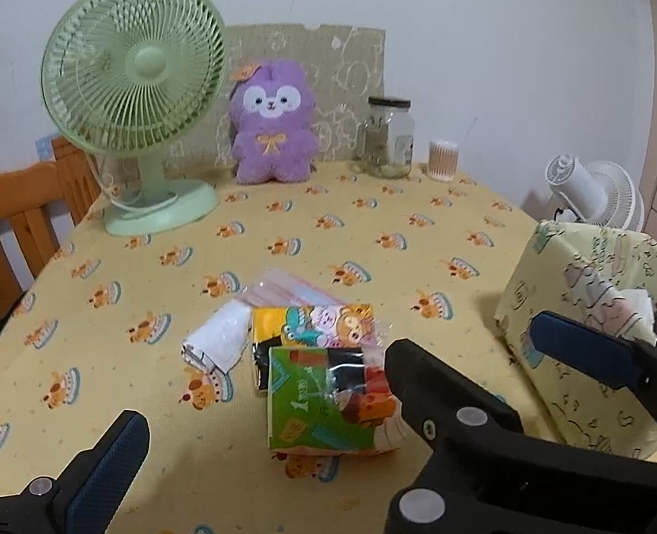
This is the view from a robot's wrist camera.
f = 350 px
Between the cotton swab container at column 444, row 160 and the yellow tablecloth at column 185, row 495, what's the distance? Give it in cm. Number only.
61.6

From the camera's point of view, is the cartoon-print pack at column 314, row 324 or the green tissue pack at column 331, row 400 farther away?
cartoon-print pack

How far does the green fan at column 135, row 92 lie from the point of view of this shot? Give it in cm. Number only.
27.6

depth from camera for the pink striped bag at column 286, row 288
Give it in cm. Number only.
24.7

